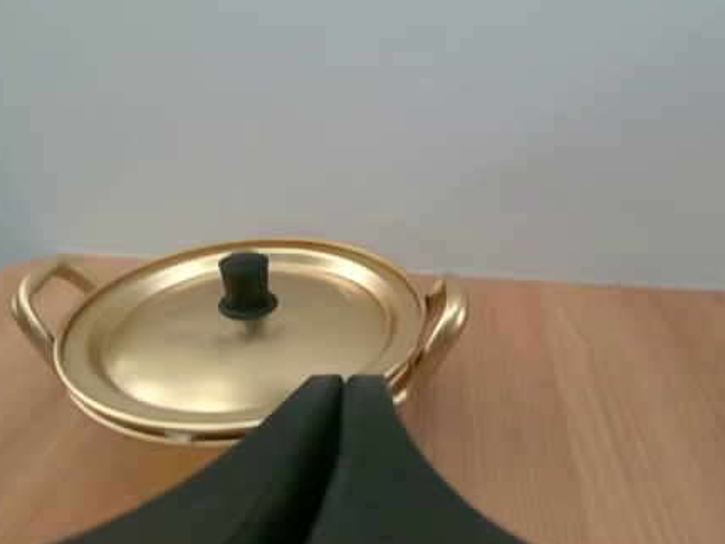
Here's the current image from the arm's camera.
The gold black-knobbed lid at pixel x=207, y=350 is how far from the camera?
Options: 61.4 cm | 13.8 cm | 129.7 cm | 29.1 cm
29.1 cm
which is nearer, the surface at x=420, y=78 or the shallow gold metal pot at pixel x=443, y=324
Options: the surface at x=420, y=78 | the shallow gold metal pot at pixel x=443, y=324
the shallow gold metal pot at pixel x=443, y=324
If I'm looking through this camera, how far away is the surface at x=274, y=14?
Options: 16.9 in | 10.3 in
16.9 in
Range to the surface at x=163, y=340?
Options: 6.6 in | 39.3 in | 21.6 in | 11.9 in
11.9 in
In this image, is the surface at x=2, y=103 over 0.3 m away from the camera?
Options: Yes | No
Yes
